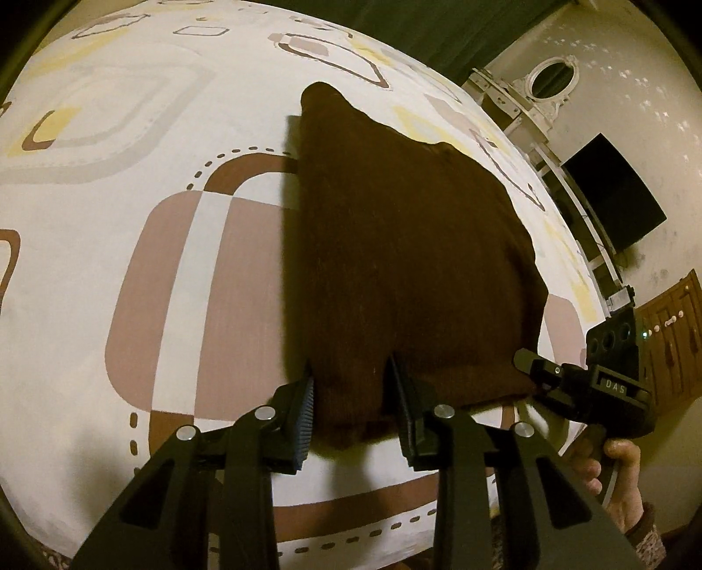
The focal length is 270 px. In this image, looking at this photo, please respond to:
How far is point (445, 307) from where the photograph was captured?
0.137 m

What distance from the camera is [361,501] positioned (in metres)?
0.091

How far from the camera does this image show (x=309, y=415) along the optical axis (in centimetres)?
8.8

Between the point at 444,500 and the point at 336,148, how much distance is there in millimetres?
171

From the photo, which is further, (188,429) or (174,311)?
(174,311)

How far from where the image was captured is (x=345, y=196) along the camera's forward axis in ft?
0.430

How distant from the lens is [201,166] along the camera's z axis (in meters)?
0.126

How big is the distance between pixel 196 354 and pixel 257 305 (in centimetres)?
3.4

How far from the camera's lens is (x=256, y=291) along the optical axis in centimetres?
11.4

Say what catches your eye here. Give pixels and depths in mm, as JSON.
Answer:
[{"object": "brown garment", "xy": [403, 263], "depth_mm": 132}, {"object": "patterned bedsheet", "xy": [131, 219], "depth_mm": 95}]

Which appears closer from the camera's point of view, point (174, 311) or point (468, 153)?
point (174, 311)

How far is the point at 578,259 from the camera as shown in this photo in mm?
535

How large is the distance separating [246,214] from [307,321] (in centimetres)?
6.7

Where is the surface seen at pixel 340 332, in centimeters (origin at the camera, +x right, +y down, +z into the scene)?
(-0.6, 1.4, 10.5)

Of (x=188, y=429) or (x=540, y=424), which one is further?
(x=540, y=424)

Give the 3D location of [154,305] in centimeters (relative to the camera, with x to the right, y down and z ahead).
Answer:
(-8.2, 0.4, 8.8)

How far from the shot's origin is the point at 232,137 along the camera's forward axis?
0.484 feet

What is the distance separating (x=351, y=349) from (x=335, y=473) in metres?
0.054
